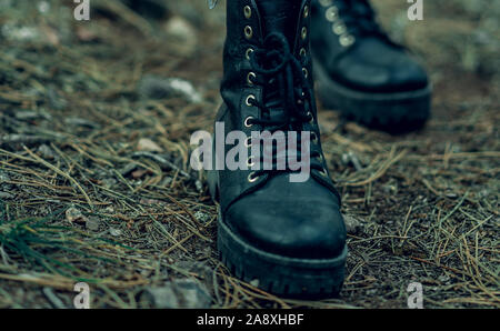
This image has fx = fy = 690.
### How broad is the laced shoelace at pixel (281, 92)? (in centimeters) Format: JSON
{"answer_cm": 5.6}

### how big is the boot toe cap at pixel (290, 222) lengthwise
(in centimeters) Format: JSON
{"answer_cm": 10.1}

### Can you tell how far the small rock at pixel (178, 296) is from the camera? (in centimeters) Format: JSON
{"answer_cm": 55.6}

